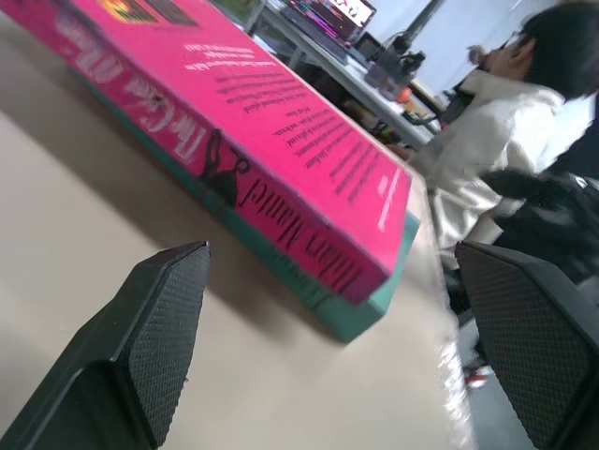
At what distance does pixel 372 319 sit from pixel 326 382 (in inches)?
1.67

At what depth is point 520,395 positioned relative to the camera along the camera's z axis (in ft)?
0.238

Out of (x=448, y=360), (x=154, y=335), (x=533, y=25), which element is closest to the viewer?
(x=154, y=335)

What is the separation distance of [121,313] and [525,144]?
3.155 feet

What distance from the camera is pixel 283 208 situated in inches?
6.66

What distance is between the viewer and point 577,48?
0.849 m

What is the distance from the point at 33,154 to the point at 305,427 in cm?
17.4

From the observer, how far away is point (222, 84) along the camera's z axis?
0.205 m

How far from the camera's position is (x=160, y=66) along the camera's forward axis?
180mm

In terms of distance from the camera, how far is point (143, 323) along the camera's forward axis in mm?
63

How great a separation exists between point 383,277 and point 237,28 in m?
0.253

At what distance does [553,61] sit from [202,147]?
101.5 centimetres

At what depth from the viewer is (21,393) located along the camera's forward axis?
0.346 feet

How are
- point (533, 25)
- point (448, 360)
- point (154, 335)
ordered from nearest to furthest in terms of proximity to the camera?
point (154, 335), point (448, 360), point (533, 25)

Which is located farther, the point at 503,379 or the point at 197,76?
the point at 197,76

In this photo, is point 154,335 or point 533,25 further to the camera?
point 533,25

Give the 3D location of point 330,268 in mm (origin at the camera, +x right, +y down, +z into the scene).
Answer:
(14, 20, 172)

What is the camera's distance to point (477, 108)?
878 mm

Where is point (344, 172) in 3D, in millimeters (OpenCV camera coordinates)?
(25, -31, 216)

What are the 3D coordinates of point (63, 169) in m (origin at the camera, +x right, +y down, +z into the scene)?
(-0.113, -0.027, 0.173)

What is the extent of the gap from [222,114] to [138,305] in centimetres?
13.2

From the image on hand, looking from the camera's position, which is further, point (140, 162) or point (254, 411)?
point (140, 162)

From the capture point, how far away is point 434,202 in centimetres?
87.6
